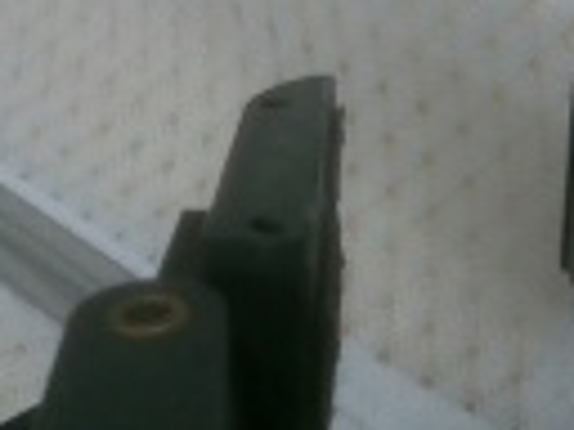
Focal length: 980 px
[INFO] point (x=459, y=275) camera distance: 15 cm
[INFO] point (x=96, y=91) z-depth: 18 cm
[INFO] distance from camera to point (x=360, y=6): 16 cm
[INFO] point (x=298, y=167) depth from viewpoint: 9 cm
[INFO] Distance (point (x=96, y=91), point (x=186, y=297)): 11 cm
[INFO] point (x=69, y=181) observed depth: 18 cm
